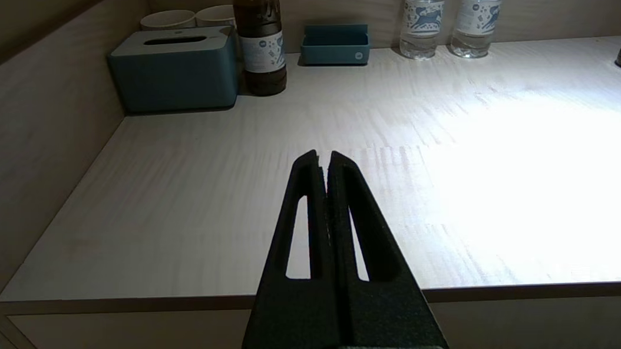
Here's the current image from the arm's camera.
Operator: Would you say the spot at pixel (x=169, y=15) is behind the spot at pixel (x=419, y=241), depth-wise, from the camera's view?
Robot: yep
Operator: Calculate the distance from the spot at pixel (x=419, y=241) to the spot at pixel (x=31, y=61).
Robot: Straight line: 15.8 inches.
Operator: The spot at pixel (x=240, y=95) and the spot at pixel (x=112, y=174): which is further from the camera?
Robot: That's the spot at pixel (x=240, y=95).
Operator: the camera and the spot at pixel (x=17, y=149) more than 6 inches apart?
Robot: yep
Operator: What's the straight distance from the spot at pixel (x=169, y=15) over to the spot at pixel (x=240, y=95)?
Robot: My estimate is 7.7 inches.
